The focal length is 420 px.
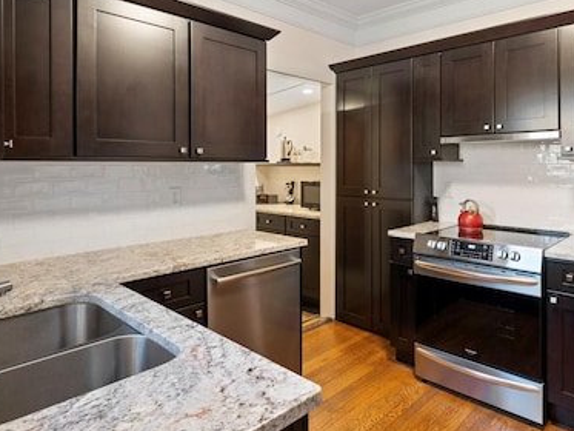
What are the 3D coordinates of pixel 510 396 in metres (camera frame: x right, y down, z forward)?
(1.27, 1.02, 2.32)

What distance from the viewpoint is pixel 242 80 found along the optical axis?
8.72 feet

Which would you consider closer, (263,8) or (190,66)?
(190,66)

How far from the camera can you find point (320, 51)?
3.51m

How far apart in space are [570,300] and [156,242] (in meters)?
2.39

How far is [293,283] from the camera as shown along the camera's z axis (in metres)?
2.64

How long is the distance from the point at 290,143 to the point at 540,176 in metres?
3.15

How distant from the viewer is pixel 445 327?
2620 millimetres

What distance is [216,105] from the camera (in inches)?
101

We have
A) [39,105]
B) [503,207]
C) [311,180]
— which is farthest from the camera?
[311,180]

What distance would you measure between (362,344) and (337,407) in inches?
33.0

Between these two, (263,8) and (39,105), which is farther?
(263,8)

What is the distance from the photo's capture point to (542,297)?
2.14m

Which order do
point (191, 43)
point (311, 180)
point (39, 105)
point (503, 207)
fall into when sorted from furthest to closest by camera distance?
point (311, 180) → point (503, 207) → point (191, 43) → point (39, 105)

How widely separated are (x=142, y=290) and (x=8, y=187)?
0.90 m

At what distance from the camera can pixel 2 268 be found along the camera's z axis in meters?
2.24

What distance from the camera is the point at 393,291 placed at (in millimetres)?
3068

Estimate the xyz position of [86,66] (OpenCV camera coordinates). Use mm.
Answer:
(-945, -729, 2126)

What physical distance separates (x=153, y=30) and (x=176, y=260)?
48.4 inches

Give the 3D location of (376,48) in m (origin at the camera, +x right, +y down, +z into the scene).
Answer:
(0.83, -1.55, 3.66)

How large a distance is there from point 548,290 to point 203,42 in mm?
2391

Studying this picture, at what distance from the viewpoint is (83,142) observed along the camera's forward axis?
216 cm

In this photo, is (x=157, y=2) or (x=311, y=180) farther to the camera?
(x=311, y=180)
